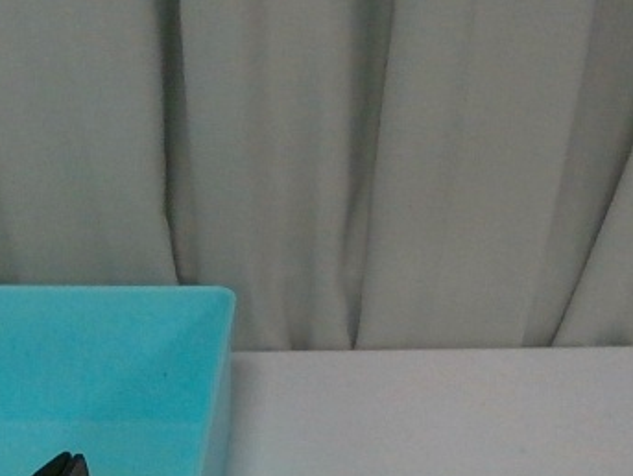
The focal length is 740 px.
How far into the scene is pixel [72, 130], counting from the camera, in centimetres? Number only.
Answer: 43.2
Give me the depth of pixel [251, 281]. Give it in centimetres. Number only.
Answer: 49.5
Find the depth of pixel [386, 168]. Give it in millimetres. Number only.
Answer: 454
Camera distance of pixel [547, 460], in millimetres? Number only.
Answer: 445
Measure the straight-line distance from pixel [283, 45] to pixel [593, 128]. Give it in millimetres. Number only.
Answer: 199
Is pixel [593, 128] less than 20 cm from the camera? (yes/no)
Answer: no
